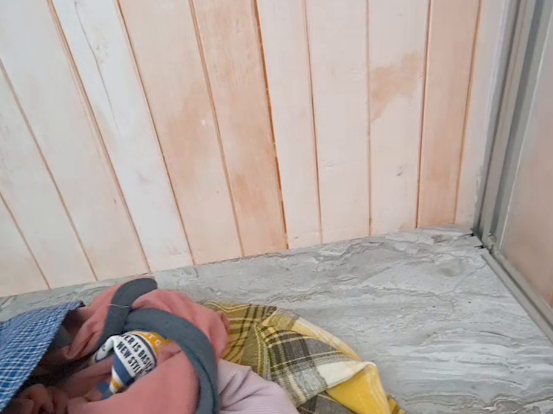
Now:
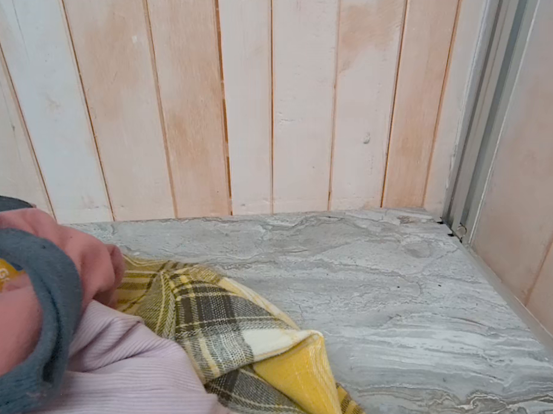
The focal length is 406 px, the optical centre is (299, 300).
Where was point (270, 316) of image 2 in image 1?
[334, 351]
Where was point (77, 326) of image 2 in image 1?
[216, 380]
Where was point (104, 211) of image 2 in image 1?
[185, 256]
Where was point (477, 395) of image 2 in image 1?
[500, 398]
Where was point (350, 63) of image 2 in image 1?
[380, 113]
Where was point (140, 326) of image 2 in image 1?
[251, 373]
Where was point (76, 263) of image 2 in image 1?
[207, 335]
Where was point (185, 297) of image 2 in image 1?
[274, 344]
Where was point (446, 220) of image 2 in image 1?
[477, 232]
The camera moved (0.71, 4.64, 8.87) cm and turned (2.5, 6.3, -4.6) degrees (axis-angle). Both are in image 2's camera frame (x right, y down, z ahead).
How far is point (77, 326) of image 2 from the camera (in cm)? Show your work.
In image 1: (216, 380)
Lens distortion: small, but non-square pixels can throw off triangulation
Depth ≈ 18.0 cm
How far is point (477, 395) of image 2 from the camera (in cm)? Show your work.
In image 1: (500, 398)
Lens distortion: small, but non-square pixels can throw off triangulation
Depth ≈ 26.9 cm
